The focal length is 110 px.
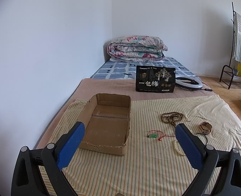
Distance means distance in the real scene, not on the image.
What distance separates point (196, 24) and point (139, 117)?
1.960 meters

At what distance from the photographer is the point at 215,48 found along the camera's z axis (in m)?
1.338

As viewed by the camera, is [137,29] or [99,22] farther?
[137,29]

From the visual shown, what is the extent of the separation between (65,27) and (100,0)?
0.765 m

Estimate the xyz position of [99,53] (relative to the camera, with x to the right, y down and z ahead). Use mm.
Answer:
(-237, -479, 1089)

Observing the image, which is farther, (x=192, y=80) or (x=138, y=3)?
(x=138, y=3)

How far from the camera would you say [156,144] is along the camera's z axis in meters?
0.326

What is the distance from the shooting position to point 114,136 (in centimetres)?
36.3

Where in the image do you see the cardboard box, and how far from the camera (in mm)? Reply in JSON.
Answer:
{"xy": [107, 122], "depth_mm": 422}

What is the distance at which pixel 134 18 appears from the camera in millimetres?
1370

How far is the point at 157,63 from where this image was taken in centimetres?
122.4

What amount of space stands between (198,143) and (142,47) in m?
1.316

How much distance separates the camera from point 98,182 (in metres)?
0.227

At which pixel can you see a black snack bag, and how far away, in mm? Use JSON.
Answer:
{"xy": [155, 81], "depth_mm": 596}

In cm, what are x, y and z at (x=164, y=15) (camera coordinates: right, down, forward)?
(68.2, -130.5, 126.0)

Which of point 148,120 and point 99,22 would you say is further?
point 99,22

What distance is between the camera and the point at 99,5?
86.1 cm

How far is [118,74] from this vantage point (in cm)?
91.0

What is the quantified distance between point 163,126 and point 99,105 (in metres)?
0.301

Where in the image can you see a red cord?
(160, 131)
